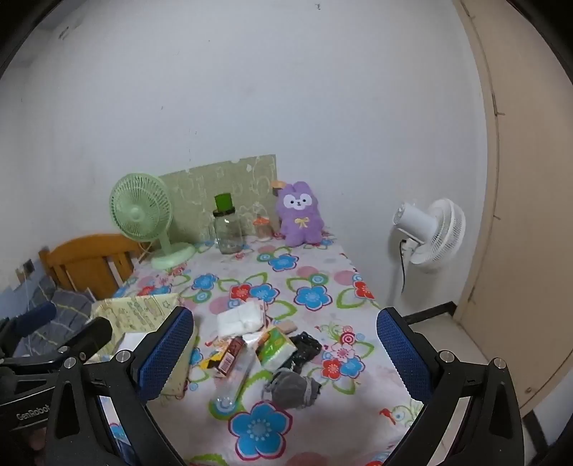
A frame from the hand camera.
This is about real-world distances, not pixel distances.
distance from point (x=343, y=418) to point (x=380, y=224) is roughly 77 centimeters
Relative to the camera, point (x=343, y=418) sits at a depth of 21 centimeters.
Comparing how far point (x=357, y=138) and point (x=356, y=288) are from the camera, the nearer is point (x=356, y=288).
Measured from the camera, point (x=401, y=134) is 69 centimeters away.
Measured in 3D, the distance from point (x=96, y=281) to point (x=357, y=138) is 135 centimeters.
Between point (x=401, y=134) and point (x=192, y=236), the distance is 91 centimeters.
In this image, the depth of point (x=96, y=281) is roughly 81 centimeters.
Point (x=192, y=236) is at a depth of 80 centimeters.
